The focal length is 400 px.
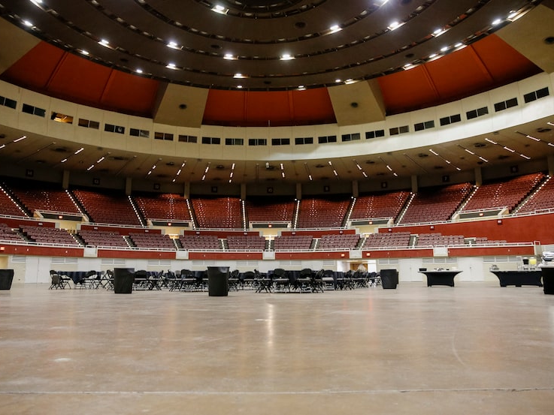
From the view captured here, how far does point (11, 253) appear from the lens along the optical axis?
22250 millimetres

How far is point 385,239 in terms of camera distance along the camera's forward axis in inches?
1122

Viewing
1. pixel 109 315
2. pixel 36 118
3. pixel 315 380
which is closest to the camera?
pixel 315 380

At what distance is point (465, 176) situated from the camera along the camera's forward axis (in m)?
33.1

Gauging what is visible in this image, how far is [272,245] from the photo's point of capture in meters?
30.5

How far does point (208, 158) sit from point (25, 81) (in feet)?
39.5

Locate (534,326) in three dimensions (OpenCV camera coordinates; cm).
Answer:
(276, 128, 426)

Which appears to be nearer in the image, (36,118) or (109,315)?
(109,315)

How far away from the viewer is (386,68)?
66.3 feet

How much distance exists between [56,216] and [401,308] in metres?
27.9

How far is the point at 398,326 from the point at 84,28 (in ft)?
56.6

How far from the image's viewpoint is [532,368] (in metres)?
2.37

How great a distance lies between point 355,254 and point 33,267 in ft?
66.8

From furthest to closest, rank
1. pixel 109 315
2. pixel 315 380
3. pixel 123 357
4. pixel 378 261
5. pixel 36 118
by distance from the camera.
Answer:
pixel 378 261, pixel 36 118, pixel 109 315, pixel 123 357, pixel 315 380

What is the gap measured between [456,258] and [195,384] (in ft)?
85.7

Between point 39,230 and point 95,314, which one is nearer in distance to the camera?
point 95,314

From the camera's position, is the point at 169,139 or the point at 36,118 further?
the point at 169,139

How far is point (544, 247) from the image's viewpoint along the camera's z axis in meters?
22.9

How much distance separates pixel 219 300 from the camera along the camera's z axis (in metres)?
9.62

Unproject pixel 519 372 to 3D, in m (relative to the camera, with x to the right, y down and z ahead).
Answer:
(1.39, 0.95, 2.27)

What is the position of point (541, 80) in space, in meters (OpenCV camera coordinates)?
(14.47, -6.95, 21.70)

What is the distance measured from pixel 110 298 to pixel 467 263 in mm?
21929

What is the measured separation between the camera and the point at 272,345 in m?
3.30
